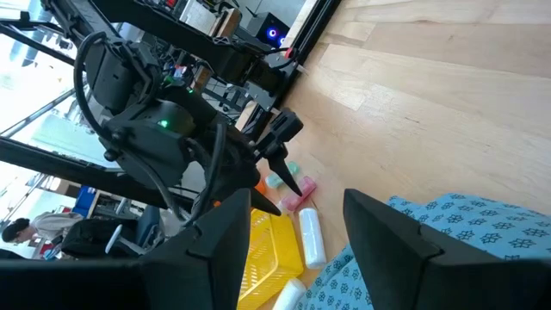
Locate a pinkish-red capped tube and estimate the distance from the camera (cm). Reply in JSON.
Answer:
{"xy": [307, 185], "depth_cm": 42.8}

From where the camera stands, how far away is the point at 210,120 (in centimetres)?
31.6

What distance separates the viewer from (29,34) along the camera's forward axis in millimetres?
1792

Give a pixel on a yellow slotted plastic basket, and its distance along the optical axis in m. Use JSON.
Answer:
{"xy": [262, 257], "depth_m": 0.456}

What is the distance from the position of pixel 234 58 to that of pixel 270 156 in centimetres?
29.9

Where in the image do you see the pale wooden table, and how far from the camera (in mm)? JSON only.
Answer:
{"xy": [448, 95], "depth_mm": 295}

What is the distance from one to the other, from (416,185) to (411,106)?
100 mm

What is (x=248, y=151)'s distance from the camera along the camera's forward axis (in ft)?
1.075

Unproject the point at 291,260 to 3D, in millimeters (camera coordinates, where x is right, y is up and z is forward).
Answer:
(23, -141, 368)

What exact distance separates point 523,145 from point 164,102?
31.1cm

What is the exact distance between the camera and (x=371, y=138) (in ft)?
1.195

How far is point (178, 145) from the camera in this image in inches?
10.03

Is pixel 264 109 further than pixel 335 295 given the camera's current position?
Yes

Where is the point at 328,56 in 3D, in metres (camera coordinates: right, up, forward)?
(0.103, 0.186, 0.533)

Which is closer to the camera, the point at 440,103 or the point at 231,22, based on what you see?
the point at 440,103

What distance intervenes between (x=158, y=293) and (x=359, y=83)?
43.4cm

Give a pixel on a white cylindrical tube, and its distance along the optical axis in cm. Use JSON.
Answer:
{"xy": [311, 236], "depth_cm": 36.6}

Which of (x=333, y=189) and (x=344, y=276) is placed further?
(x=333, y=189)

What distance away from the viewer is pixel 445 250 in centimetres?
6.1

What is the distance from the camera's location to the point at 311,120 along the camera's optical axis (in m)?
0.502

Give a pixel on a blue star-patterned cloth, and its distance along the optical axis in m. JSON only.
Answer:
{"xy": [491, 226], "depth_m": 0.161}

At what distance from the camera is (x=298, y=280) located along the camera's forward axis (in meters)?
0.364
